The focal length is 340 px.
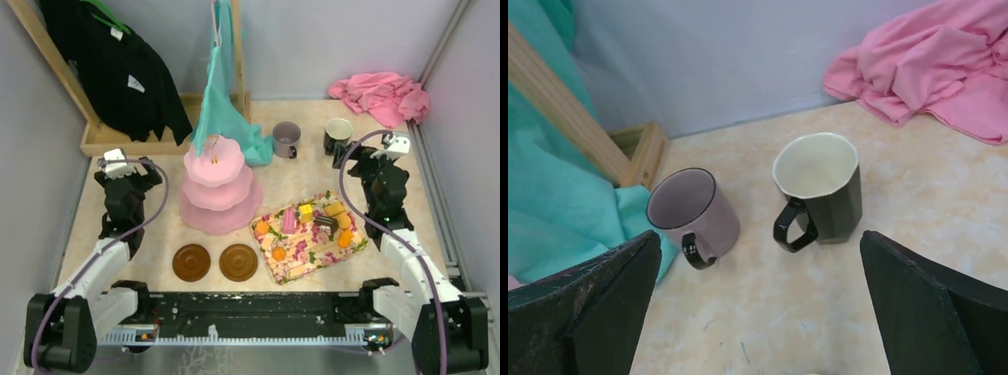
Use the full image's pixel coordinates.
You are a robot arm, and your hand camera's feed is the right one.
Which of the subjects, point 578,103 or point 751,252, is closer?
point 751,252

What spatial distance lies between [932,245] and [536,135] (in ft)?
1.580

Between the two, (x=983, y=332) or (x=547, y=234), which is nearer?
(x=983, y=332)

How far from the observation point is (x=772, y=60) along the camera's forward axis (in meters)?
0.526

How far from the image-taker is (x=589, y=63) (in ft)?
1.805

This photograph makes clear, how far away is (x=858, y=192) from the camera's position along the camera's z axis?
322 mm

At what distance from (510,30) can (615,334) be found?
16.35 inches

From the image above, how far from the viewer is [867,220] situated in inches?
15.43

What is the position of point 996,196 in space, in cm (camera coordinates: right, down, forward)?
(26.1, 1.1, 35.6)

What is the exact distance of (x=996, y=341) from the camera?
62mm

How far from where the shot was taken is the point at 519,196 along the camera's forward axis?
0.384 metres

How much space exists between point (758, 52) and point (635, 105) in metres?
0.244

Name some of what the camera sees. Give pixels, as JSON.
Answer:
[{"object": "black white-lined mug", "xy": [826, 192]}, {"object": "grey mug", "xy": [699, 215]}]

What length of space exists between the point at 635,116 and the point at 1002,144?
1.891 feet

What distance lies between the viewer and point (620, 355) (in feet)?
0.358

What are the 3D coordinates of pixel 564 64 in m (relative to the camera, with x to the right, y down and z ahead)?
(-0.268, -0.170, 0.476)

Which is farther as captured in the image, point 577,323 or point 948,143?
point 948,143

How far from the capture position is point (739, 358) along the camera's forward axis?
33.9 centimetres
